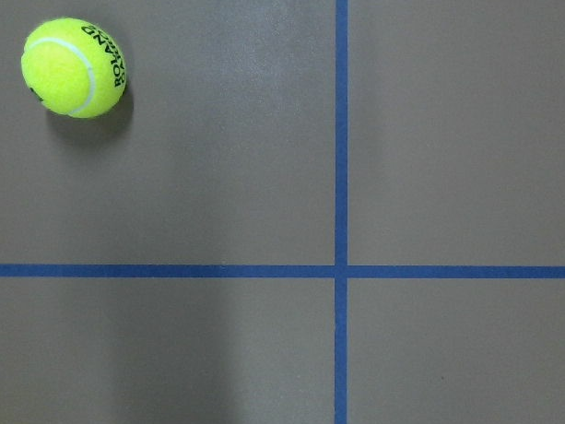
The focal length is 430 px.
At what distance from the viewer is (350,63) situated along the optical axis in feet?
1.16

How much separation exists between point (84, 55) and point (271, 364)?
26.2 centimetres

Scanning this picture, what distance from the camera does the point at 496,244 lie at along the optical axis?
1.148 ft

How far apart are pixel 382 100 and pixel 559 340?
24.4 cm

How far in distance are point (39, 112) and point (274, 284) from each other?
0.23 metres

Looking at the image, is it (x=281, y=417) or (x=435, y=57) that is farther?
(x=435, y=57)

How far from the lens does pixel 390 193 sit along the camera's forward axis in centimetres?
34.8

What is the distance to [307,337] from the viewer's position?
1.111 ft

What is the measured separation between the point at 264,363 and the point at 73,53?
10.35 inches

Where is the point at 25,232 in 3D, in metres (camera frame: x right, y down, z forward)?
(-0.203, 0.016, 0.333)

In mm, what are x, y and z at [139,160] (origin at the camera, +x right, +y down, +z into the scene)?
(-114, -41, 340)

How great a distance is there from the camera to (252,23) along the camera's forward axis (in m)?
0.35

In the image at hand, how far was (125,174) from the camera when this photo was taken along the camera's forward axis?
0.34 m

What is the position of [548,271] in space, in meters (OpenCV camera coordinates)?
(0.220, 0.049, 0.351)

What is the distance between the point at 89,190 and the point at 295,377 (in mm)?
221

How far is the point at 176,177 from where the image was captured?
34.1 cm

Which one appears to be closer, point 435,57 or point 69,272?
point 69,272

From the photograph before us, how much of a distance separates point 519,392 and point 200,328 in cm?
26.2

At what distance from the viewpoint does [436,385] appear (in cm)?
34.1

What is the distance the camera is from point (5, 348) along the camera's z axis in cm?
32.8
